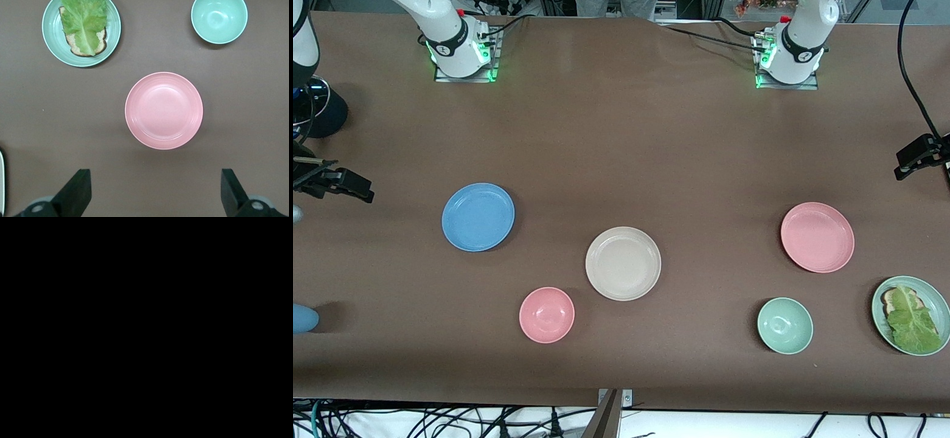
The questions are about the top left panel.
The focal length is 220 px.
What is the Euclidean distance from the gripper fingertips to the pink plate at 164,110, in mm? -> Around 417 millimetres to the pink plate at 164,110.
